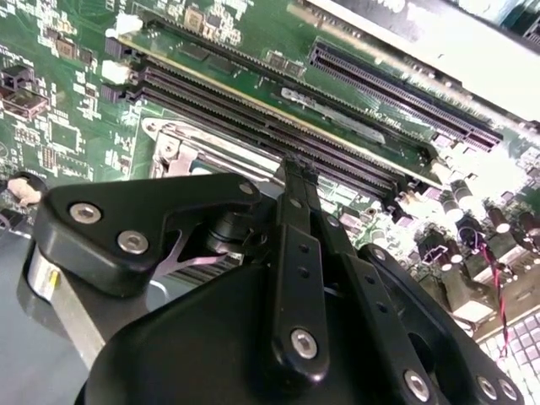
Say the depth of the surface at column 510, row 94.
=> 2.9 inches
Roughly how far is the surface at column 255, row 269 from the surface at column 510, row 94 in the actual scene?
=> 2.8 inches
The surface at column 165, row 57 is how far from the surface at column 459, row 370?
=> 5.0 inches
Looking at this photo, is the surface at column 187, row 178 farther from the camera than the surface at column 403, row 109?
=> no
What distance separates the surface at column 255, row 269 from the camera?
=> 3.3 inches
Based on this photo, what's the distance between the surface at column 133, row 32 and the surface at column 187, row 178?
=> 2.6 inches
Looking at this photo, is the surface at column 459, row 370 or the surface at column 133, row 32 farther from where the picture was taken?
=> the surface at column 133, row 32
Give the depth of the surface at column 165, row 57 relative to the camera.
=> 4.5 inches
